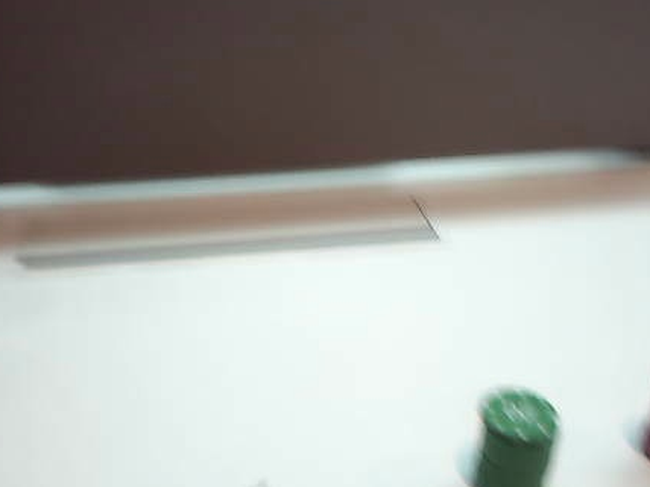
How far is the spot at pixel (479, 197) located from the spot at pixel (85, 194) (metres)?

approximately 0.414 metres

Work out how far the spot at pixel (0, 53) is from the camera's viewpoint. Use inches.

approximately 24.5 inches

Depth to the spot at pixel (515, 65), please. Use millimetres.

approximately 703 millimetres

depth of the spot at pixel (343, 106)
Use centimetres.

approximately 69.8 centimetres

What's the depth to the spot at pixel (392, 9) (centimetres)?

approximately 65.6 centimetres

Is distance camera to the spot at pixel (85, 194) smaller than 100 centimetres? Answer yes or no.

yes

